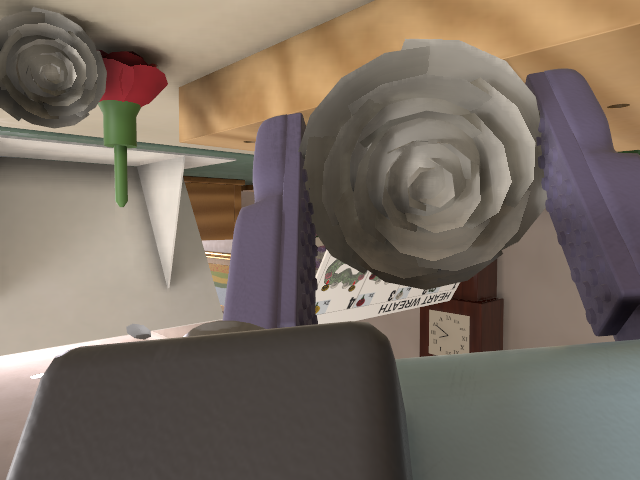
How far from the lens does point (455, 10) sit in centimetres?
17.8

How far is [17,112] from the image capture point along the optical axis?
0.734 feet

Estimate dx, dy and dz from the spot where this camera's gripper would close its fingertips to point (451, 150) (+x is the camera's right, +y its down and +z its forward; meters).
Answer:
(0.028, 0.008, -0.024)

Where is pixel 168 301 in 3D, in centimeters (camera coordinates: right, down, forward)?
(-24.0, 9.8, 74.7)

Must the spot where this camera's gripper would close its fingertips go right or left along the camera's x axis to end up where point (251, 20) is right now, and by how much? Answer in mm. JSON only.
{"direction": "left", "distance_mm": 31}

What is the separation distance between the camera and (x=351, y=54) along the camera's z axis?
0.714 ft

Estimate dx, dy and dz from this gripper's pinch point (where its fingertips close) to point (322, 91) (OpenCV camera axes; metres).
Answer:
(0.003, -0.048, 0.116)

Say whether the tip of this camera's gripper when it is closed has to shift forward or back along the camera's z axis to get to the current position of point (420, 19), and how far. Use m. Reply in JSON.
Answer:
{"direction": "forward", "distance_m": 0.073}

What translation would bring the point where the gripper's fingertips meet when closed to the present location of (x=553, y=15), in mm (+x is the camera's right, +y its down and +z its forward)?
(77, -47, 36)

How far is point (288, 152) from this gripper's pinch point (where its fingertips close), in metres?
0.016

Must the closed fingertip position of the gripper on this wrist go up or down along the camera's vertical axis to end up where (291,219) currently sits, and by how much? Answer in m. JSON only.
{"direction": "down", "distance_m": 0.022}

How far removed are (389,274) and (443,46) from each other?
50 mm

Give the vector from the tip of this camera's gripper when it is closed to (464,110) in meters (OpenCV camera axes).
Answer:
(0.033, -0.002, -0.016)

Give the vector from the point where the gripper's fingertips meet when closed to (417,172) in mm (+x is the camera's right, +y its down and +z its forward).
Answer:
(21, 12, -24)

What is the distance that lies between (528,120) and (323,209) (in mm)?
47

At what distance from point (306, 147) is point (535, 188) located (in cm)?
5.0

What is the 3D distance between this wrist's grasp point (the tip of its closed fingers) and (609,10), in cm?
10.1

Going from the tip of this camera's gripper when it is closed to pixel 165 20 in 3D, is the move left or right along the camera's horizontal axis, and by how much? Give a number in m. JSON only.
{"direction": "left", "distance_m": 0.073}

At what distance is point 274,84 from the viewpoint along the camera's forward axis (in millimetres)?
261

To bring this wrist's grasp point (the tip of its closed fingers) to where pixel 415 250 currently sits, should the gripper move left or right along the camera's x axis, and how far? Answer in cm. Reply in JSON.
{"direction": "right", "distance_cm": 2.2}
